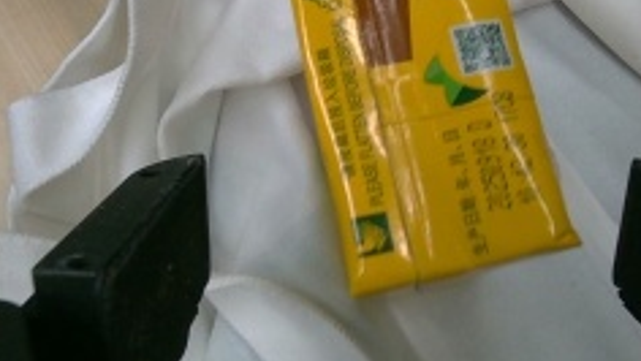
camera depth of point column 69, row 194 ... 0.170 m
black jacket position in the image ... not found
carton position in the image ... column 427, row 107
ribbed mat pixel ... no ribbed mat in view
